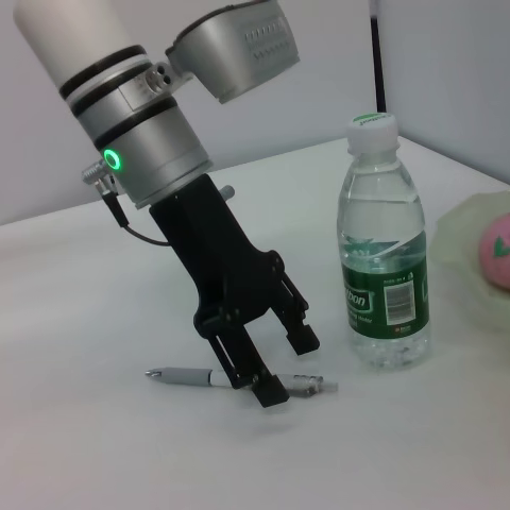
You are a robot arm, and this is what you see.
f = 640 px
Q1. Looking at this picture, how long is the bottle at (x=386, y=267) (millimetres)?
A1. Around 181 millimetres long.

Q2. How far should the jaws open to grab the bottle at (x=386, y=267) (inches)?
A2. roughly 2.3 inches

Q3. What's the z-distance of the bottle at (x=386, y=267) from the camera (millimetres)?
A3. Roughly 423 millimetres from the viewpoint.

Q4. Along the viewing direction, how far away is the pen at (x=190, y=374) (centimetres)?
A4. Looks like 48.5 centimetres.

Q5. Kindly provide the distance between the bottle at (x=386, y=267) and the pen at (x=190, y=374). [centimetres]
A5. It's about 17.2 centimetres.

